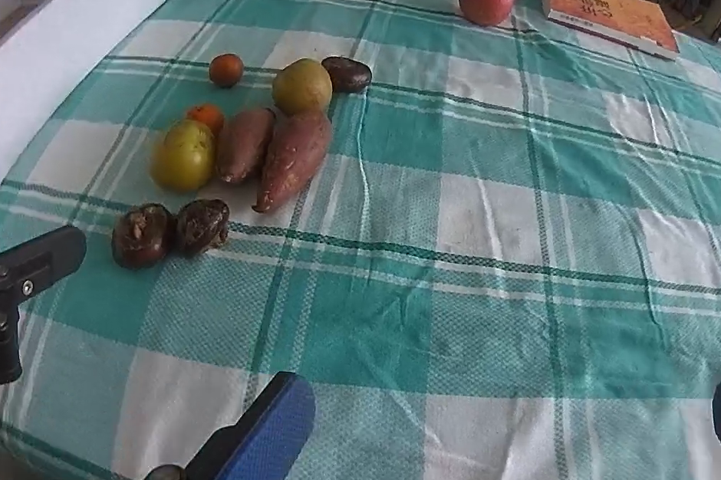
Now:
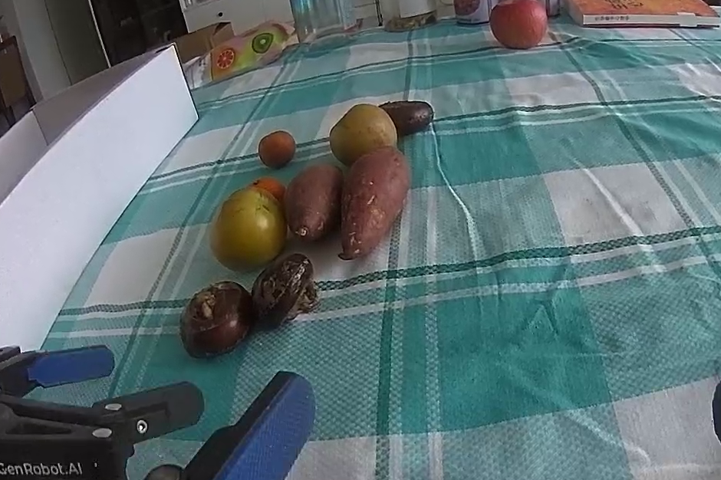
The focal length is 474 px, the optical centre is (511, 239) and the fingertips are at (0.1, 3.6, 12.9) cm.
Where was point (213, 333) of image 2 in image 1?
[139, 252]
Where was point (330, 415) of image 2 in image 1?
[219, 345]
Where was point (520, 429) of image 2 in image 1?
[353, 394]
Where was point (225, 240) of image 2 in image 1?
[162, 166]
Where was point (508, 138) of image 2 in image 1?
[427, 124]
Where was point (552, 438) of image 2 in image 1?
[374, 408]
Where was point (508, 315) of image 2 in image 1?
[370, 299]
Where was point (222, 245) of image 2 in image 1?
[158, 168]
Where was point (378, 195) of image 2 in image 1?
[297, 161]
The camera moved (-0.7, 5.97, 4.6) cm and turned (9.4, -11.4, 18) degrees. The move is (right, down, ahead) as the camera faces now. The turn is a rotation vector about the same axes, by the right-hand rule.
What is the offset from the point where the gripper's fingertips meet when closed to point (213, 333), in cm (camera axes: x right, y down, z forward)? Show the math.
In image 1: (139, 252)
Lens distortion: too large to triangulate
Depth: about 20.0 cm
Right of the camera: about -14.9 cm
Down from the camera: about 4.7 cm
From the fingertips = (right, down, depth) - fingertips = (-14.9, 4.7, 20.0) - (0.1, 3.6, 12.9) = (-15.0, 1.1, 7.1) cm
Is that point where the fingertips would close? no
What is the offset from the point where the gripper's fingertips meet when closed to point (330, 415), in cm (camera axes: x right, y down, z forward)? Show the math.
In image 1: (219, 345)
Lens distortion: too large to triangulate
Depth: about 18.8 cm
Right of the camera: about -8.0 cm
Down from the camera: about 7.8 cm
From the fingertips = (right, down, depth) - fingertips = (-8.0, 7.8, 18.8) - (0.1, 3.6, 12.9) = (-8.1, 4.2, 5.9) cm
Is that point where the fingertips would close? no
